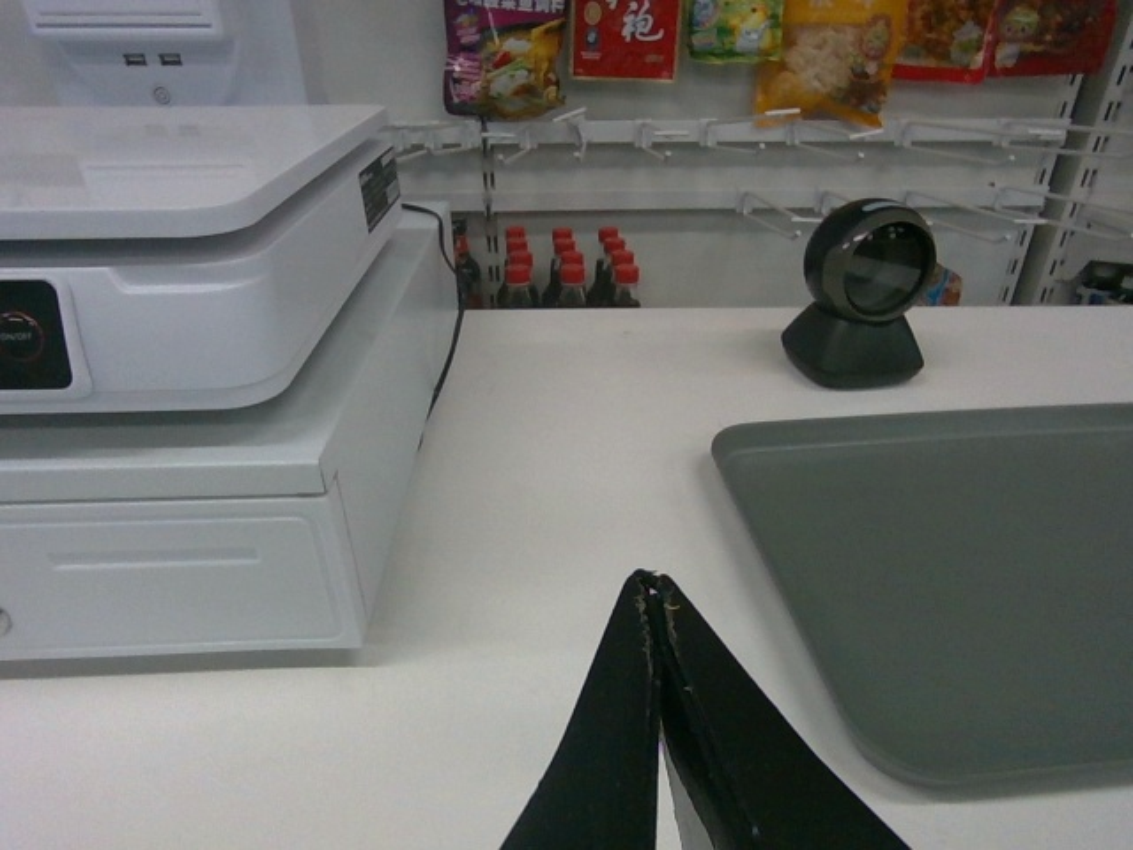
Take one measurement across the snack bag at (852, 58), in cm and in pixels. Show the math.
Real size: about 15.6 cm
Edges: (782, 50), (893, 64)
Size in the image = sqrt((893 - 782)^2 + (64 - 50)^2) = 112 px
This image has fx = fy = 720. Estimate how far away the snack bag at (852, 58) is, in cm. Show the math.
Depth = focal length * real size / size in the image = 720 * 15.6 / 112 = 100.3 cm
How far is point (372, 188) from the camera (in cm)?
40.6
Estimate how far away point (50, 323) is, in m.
0.23
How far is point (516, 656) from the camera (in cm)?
31.8
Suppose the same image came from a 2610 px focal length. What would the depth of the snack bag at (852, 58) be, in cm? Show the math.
Depth = focal length * real size / size in the image = 2610 * 15.6 / 112 = 363.5 cm
